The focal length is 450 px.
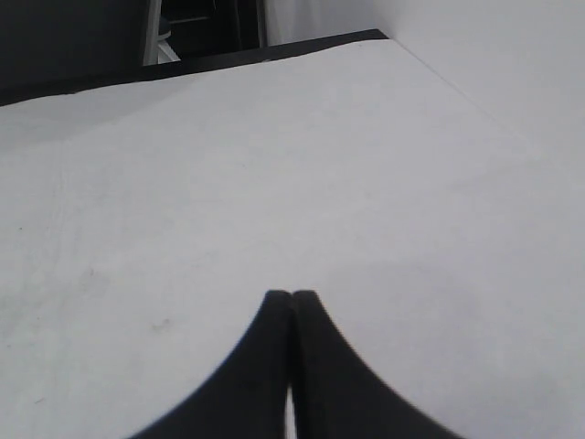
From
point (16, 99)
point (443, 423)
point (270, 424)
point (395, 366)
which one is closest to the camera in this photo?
point (270, 424)

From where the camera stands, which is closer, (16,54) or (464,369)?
(464,369)

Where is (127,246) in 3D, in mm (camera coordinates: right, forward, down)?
(-119, 321, 34)

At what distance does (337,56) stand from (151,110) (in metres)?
0.234

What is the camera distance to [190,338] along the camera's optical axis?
0.262 meters

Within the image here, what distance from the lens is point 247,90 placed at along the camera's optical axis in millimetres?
495

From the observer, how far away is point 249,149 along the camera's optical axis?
407 mm

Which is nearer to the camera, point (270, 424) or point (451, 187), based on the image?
point (270, 424)

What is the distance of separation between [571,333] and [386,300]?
103mm

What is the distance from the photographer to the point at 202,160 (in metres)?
0.398

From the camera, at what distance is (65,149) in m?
0.419

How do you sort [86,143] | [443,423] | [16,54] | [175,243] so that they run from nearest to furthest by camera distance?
1. [443,423]
2. [175,243]
3. [86,143]
4. [16,54]

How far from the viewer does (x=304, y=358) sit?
0.086 metres

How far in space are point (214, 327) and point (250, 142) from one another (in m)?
0.198

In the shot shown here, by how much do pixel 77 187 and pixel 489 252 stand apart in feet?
1.059

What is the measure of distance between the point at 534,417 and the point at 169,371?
0.615 ft

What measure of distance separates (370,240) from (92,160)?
0.259 metres

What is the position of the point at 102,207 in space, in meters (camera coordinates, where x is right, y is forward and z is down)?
(-0.150, 0.355, 0.006)

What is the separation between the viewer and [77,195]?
36.7cm

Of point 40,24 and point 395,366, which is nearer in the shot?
point 395,366

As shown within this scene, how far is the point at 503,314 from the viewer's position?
0.872 feet

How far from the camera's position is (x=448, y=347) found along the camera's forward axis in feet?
0.823

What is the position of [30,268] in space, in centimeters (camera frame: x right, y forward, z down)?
(-18.0, 30.9, 4.7)
